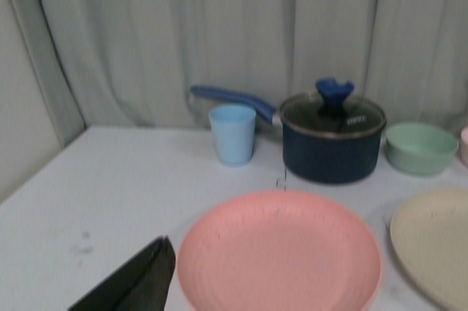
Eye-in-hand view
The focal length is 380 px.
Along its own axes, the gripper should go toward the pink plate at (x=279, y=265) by 1.4 cm to the left and 25.3 cm down.
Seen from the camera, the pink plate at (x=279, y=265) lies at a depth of 43.8 cm.
